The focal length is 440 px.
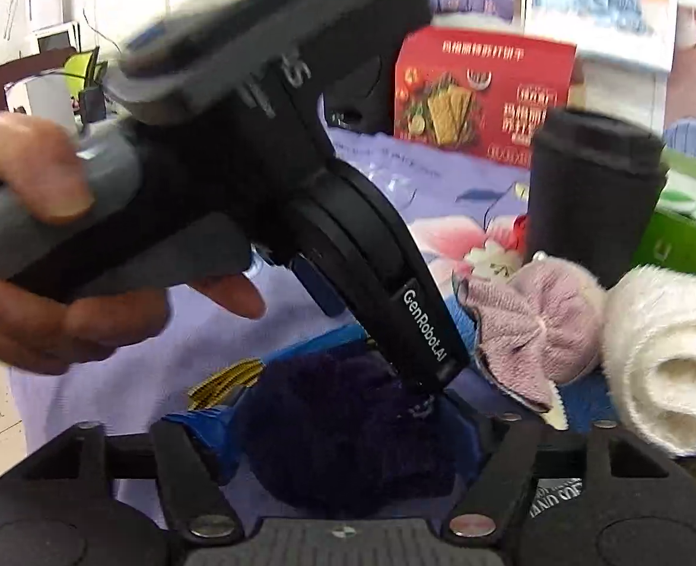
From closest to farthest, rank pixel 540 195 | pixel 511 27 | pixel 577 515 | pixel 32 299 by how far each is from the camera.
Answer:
pixel 577 515 → pixel 32 299 → pixel 540 195 → pixel 511 27

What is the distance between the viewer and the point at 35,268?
0.094 metres

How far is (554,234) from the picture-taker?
225mm

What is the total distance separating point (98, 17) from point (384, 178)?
165.8 centimetres

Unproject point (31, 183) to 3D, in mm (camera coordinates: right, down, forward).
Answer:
(-70, -22, 79)

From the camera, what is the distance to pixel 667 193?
257mm

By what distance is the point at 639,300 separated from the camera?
0.113m

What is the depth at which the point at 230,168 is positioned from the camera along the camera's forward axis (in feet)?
0.329

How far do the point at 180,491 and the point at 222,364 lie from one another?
6.11 inches

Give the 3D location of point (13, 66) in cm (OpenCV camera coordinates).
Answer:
(-133.4, -87.4, 123.6)

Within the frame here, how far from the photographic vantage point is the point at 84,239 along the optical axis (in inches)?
3.86

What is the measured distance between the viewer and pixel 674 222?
23.5 centimetres

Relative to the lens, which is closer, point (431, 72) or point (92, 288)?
point (92, 288)

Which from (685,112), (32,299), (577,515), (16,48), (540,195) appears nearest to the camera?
(577,515)

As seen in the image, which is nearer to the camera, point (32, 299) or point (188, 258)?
point (32, 299)

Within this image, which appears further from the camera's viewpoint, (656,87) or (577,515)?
(656,87)

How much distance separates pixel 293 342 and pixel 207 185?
131 millimetres

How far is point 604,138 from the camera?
0.185m

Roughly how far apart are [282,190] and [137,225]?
40mm

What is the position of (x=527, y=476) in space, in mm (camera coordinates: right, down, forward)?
(32, 34, 69)

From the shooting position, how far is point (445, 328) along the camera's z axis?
126 millimetres

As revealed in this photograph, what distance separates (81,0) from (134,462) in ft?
7.049

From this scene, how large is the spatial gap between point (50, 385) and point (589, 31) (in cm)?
63.4
